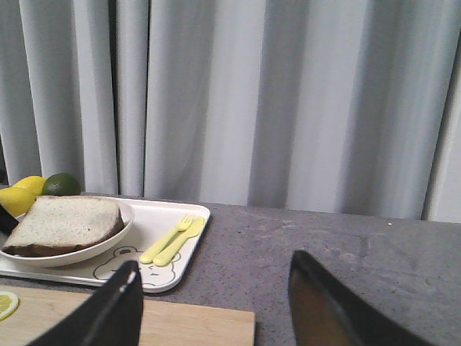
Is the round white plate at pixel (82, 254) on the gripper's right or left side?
Left.
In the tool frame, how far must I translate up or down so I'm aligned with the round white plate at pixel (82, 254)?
20.8 cm down.
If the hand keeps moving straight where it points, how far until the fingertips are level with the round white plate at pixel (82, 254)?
Approximately 35.5 cm.
